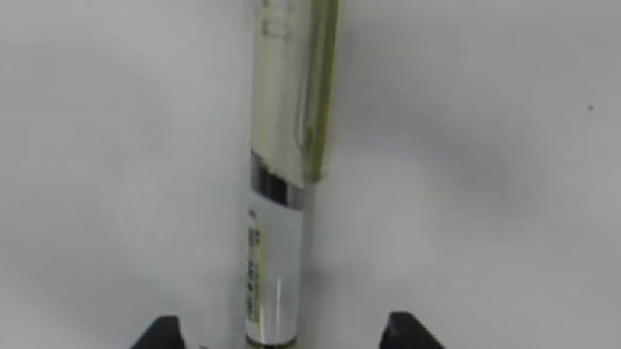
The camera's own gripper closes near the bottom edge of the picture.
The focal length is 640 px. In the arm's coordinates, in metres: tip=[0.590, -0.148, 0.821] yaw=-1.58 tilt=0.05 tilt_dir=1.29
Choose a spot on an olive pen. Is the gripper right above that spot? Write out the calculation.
Olive pen: pixel (281, 249)
Where the gripper would land: (279, 288)
Offset right in the image ~ 0.001 m
Offset up in the image ~ 0.008 m
Image right, in the arm's axes = (cos(yaw), sin(yaw)) = (cos(-1.58), sin(-1.58)) = (-0.009, -1.000)
Image up, in the arm's axes = (-sin(yaw), cos(yaw)) = (1.000, -0.009)
Move = offset right * image right + offset up * image up = 0.001 * (-0.009, -1.000) + 0.008 * (1.000, -0.009) = (0.008, -0.001) m
New position = tip + move = (0.590, -0.148) + (0.008, -0.001) = (0.598, -0.149) m
Length of the move = sqrt(0.008**2 + (-0.001)**2) = 0.008 m
Lined up (within 0.02 m)? 0.008 < 0.02, so yes
